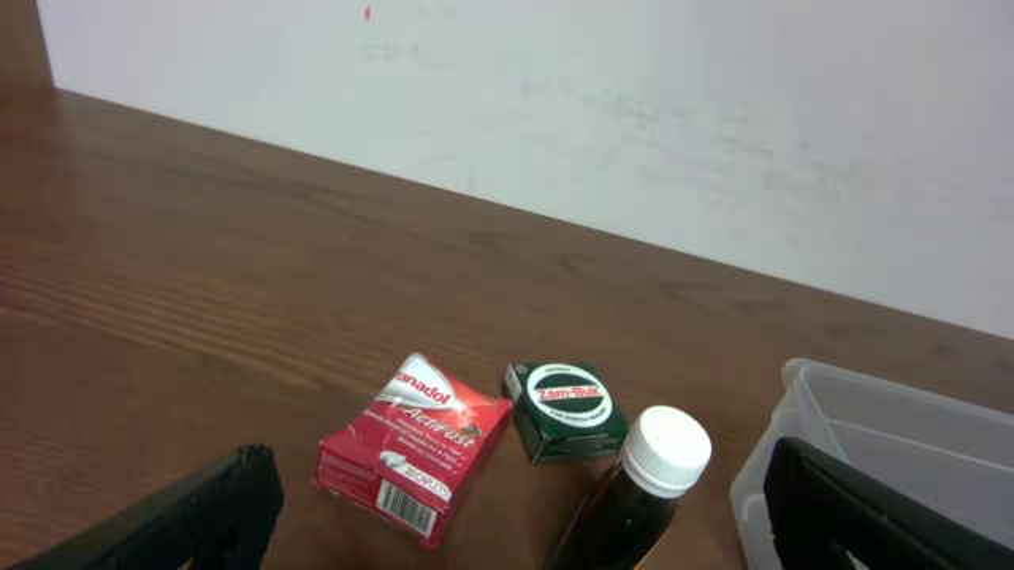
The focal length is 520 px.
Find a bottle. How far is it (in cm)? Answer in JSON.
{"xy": [658, 477], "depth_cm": 19.0}
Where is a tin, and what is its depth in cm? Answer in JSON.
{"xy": [564, 409], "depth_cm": 32.5}
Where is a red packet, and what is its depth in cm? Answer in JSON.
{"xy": [415, 448], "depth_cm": 25.9}
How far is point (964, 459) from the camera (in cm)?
28.3
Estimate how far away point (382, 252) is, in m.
0.484
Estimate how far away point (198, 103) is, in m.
0.610
